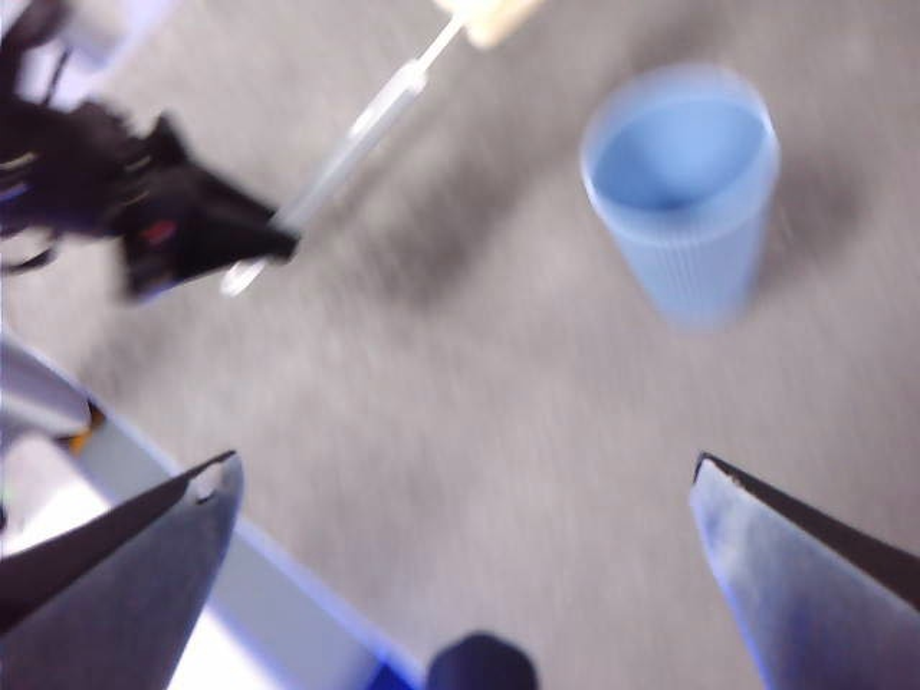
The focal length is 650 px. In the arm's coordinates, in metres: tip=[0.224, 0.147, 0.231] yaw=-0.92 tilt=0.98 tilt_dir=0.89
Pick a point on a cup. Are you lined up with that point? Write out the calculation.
Cup: at (683, 187)
Where the gripper would land if lowered vertically: (620, 635)
Offset right in the picture ≈ 0.066 m
Offset up in the picture ≈ 0.195 m
Picture right, in the arm's axes = (cos(yaw), sin(yaw)) = (cos(-0.92), sin(-0.92)) = (0.606, -0.796)
Picture up, in the arm's axes = (-sin(yaw), cos(yaw)) = (0.796, 0.606)
Move = offset right × picture right + offset up × picture up = 0.066 × (0.606, -0.796) + 0.195 × (0.796, 0.606) = (0.195, 0.066) m
Target = tip + move = (0.224, 0.147) + (0.195, 0.066) = (0.419, 0.213) m
Length of the move = √(0.195² + 0.066²) = 0.206 m
Lined up (within 0.02 m)? 0.206 ≥ 0.02, so no
